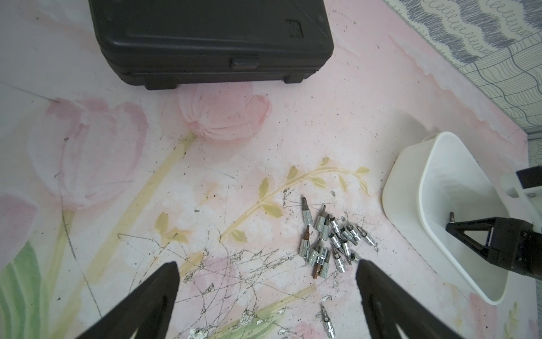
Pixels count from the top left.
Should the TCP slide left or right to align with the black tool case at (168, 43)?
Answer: left
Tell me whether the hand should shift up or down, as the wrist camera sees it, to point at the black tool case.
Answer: up
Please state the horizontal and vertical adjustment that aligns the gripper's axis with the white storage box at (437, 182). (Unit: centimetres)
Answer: 32.6 centimetres to the right / 10.4 centimetres down
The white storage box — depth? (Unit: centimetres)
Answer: 36.4 centimetres
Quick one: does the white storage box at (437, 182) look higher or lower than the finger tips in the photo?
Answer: higher
